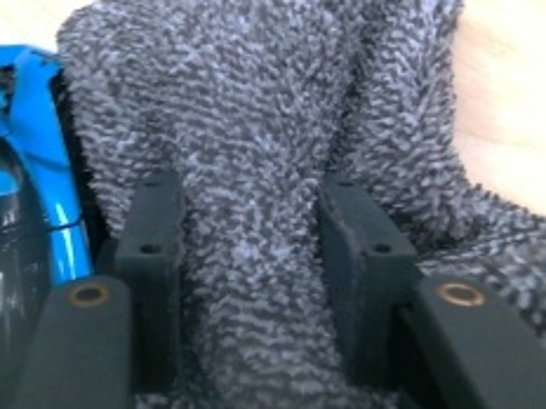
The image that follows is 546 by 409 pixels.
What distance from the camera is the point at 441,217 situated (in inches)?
3.62

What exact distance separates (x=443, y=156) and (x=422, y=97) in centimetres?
1.1

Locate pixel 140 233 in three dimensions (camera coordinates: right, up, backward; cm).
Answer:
(-1.9, -0.4, -7.0)

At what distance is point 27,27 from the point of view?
0.479 feet

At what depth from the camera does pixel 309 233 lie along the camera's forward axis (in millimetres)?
83

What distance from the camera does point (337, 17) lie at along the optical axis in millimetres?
92

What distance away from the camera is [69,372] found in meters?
0.048

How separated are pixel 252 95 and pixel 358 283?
0.116 feet

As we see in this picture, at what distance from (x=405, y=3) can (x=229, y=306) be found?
0.063 m

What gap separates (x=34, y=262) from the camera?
0.092m

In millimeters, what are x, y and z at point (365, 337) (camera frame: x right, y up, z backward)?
(12, -18, -72)

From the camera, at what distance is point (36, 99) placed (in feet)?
0.352

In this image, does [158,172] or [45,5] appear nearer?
[158,172]

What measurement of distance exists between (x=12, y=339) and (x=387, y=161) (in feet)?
0.232

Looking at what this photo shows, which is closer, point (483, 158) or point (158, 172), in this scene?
point (158, 172)

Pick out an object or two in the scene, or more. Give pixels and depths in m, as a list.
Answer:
- grey cloth (293, 114): 0.086 m

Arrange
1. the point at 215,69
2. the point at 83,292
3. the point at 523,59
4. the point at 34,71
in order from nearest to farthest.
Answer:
the point at 83,292, the point at 215,69, the point at 34,71, the point at 523,59

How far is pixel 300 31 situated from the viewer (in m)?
0.089
